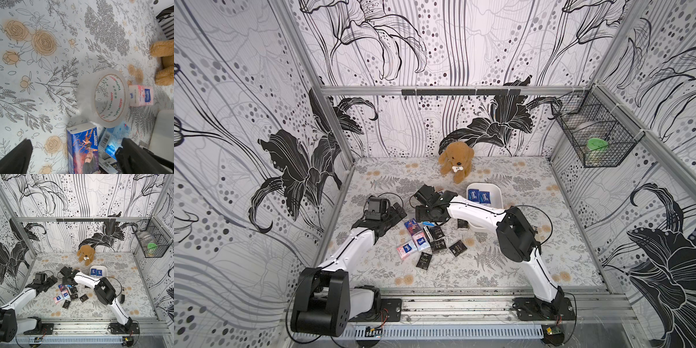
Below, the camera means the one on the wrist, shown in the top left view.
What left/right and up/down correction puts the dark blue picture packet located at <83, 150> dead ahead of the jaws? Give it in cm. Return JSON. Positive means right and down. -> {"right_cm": 1.3, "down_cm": 7.0}
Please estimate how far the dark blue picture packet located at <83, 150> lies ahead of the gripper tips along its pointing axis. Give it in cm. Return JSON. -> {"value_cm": 3.6}
